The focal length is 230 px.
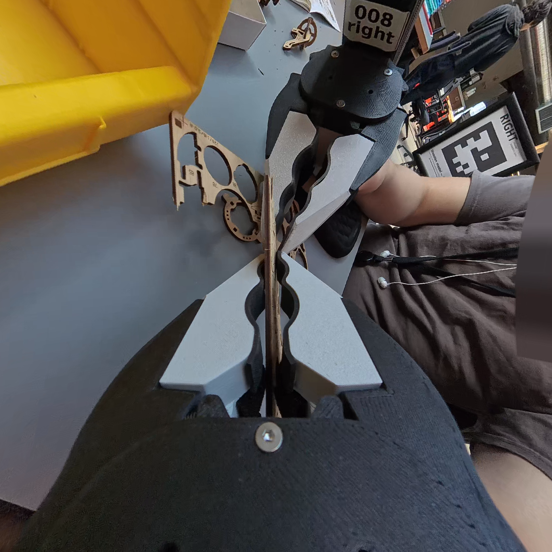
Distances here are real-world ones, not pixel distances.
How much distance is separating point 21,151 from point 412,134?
6.157 m

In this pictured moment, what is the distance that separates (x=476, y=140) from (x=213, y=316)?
1.184m

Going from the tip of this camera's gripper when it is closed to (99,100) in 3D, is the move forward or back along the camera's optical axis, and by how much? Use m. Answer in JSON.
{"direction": "back", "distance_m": 0.058}

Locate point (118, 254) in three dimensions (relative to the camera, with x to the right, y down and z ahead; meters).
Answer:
(-0.092, -0.012, 0.134)

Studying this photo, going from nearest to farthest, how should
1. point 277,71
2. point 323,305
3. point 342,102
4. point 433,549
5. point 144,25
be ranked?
point 433,549 → point 323,305 → point 144,25 → point 342,102 → point 277,71

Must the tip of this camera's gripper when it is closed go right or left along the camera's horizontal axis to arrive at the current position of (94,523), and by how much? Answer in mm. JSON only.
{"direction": "left", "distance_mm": 30}

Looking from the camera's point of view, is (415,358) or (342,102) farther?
(415,358)

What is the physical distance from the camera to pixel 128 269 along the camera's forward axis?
0.136 metres

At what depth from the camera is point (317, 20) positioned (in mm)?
428

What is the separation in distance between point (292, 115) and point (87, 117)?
4.94 inches

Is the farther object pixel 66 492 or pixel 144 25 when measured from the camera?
pixel 144 25

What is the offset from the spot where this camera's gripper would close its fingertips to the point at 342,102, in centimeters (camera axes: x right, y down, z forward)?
(4.7, -10.7, 0.9)

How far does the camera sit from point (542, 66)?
4.377 m

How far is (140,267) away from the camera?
0.464 ft

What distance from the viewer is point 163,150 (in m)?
0.166

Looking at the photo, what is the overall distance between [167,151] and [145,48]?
0.178ft

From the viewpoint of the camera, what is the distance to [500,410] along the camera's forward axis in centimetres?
32.2

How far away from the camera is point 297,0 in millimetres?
367

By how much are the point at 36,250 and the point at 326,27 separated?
2.047 ft

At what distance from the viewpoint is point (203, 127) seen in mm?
195

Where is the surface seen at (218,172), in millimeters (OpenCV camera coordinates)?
(-50, -89, 198)

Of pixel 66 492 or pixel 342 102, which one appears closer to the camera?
pixel 66 492

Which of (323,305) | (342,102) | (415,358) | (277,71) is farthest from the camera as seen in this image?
(415,358)

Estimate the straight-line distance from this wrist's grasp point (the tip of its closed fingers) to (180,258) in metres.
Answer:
0.066

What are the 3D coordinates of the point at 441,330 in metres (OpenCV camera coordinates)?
(0.257, 0.084, 0.360)

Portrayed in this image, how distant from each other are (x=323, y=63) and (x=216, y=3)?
0.094m

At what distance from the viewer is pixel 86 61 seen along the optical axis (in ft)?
0.454
